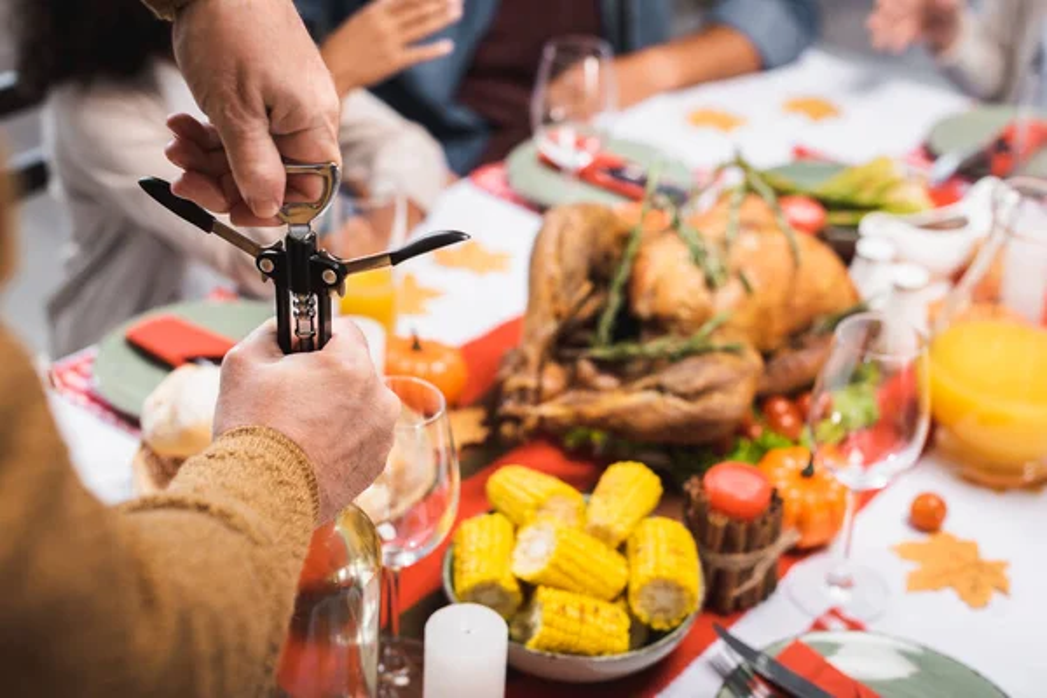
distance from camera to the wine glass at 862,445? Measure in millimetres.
Looks like 1275 millimetres.
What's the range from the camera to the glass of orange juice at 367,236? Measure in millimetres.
I'd say 1530 millimetres.
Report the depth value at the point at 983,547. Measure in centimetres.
Around 135.1 centimetres.
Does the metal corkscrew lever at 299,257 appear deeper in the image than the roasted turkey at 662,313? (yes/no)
no
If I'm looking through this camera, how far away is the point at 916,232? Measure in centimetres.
About 161.2 centimetres from the camera.
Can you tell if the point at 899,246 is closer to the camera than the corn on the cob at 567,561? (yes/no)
no
